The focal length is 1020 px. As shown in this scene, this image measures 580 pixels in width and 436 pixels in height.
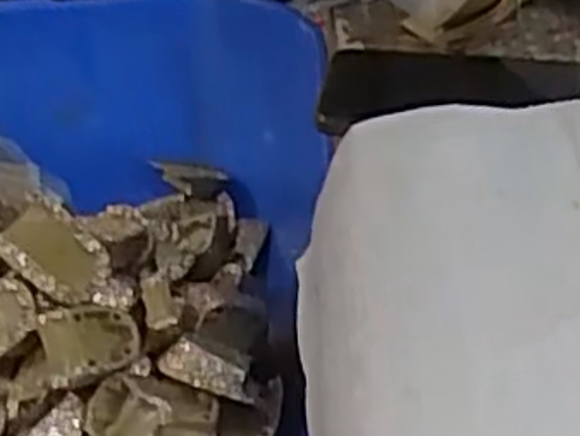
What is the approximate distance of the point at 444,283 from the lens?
0.427 meters

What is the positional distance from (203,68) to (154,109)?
0.078m

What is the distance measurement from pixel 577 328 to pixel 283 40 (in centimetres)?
50.2

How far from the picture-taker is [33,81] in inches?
38.74

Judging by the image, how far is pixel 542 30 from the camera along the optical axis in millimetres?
625

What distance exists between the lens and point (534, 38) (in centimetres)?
61.4

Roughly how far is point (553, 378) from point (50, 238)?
1.074 ft

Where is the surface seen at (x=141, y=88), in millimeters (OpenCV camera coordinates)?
(-122, -110, 940)

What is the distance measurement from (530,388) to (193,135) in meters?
0.626

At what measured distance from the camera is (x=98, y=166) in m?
0.999

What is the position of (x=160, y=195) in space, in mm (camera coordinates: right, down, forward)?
(-103, -17, 899)

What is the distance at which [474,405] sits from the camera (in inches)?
14.83

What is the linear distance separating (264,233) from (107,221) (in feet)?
0.589

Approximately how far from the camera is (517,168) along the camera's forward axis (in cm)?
47.6

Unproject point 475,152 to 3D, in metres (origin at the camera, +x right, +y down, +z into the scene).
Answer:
(0.089, -0.032, 0.492)

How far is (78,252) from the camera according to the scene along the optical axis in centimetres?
60.1

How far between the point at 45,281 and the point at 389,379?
268mm

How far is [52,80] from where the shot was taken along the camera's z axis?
0.970 m
